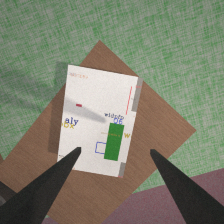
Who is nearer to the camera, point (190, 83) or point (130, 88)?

point (130, 88)

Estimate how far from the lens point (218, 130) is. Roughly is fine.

205 millimetres

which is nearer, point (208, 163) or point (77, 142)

point (77, 142)

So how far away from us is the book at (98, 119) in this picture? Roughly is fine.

168 millimetres

